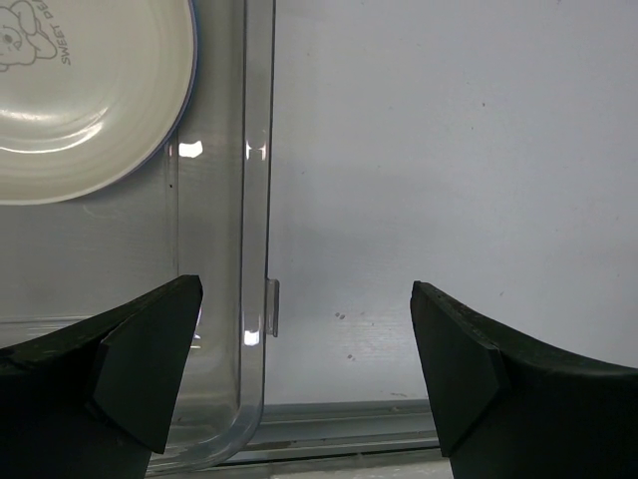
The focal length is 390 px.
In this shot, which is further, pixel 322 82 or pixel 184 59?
pixel 322 82

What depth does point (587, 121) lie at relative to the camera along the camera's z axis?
1.206 ft

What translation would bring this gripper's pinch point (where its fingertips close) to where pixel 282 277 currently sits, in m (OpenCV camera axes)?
(-0.024, 0.012, 0.172)

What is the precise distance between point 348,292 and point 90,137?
0.742ft

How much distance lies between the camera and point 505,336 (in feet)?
0.294

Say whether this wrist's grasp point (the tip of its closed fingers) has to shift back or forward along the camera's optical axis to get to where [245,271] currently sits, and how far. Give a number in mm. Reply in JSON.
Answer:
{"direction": "forward", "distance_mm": 76}

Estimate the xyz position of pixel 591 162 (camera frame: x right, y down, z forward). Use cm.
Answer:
(26.5, -7.9, 37.7)

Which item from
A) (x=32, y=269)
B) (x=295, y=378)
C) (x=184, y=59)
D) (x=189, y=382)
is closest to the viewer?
(x=184, y=59)

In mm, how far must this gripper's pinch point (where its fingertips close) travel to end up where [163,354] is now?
55

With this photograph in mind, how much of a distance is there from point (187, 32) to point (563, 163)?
34.4 centimetres

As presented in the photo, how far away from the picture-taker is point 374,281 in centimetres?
34.2

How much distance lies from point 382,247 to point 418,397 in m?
0.156

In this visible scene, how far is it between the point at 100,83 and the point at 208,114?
0.072 metres

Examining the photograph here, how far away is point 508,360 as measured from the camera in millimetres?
75

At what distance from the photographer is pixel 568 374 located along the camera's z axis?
0.059m

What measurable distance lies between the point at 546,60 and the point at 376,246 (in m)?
0.227

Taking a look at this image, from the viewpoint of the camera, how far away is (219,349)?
320mm

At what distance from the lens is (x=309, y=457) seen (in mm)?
369

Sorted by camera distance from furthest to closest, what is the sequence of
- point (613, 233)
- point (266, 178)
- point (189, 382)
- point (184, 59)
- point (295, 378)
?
point (613, 233), point (295, 378), point (189, 382), point (184, 59), point (266, 178)

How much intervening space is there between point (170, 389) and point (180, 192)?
195 mm

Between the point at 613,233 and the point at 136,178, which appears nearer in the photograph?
the point at 136,178

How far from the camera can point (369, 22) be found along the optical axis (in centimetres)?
30.2

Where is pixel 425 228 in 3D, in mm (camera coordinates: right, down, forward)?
(93, -13, 345)

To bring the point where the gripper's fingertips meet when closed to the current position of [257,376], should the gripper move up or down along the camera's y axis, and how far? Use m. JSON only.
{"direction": "down", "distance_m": 0.063}

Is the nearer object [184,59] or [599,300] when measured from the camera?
[184,59]

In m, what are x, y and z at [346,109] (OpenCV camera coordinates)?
(0.022, -0.106, 0.309)

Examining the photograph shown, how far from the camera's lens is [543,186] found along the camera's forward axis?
14.47 inches
